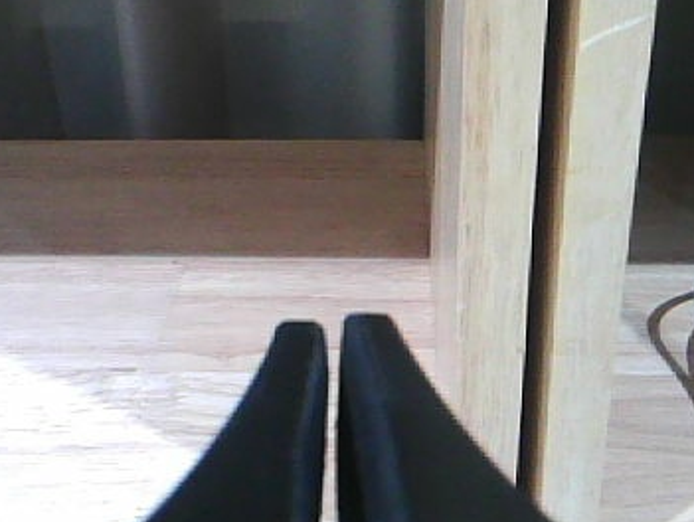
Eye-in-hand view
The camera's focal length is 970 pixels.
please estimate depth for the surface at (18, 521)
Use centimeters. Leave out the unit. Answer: 33.1
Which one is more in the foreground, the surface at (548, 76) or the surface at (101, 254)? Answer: surface at (548, 76)
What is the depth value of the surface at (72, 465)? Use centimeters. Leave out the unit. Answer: 35.1
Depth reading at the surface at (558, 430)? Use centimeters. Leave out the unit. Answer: 27.8
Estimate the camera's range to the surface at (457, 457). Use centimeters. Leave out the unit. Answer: 8.7
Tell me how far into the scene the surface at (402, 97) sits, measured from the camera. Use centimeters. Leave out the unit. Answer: 61.5
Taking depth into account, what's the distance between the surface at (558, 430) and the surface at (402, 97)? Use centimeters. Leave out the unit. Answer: 36.9
